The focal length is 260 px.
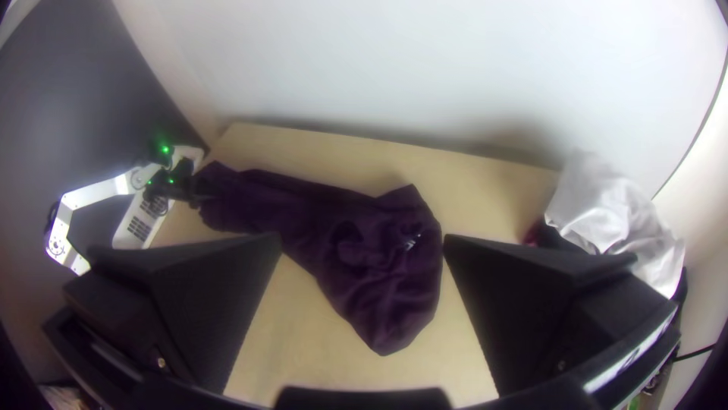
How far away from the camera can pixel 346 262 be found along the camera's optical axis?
424 millimetres

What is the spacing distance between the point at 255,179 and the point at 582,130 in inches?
32.74

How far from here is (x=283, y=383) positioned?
339mm

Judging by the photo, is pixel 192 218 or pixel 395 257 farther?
pixel 192 218

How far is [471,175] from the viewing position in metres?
0.522

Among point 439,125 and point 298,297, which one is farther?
point 439,125

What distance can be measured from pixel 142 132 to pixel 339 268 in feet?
5.309

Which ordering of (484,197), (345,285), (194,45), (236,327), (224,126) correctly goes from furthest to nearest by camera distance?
(224,126) > (194,45) > (484,197) > (345,285) > (236,327)

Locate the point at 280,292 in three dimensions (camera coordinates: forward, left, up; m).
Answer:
(0.458, 0.165, -0.234)

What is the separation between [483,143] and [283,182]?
1.751 feet

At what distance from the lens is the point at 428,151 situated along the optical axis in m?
0.586

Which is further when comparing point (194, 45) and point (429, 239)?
point (194, 45)

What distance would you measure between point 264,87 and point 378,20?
51.7 centimetres

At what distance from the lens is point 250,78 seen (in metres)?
0.827

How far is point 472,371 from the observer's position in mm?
296

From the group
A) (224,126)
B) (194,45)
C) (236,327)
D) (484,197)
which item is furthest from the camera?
(224,126)

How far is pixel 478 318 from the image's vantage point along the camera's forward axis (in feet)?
0.253

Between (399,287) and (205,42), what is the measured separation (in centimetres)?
100.7

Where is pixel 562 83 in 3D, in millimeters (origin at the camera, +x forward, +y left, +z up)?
(419, -429, 196)

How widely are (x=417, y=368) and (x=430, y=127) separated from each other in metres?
0.587

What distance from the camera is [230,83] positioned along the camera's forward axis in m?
0.890

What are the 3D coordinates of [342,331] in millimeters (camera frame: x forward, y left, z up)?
(390, 38, -271)

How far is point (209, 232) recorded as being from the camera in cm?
59.1
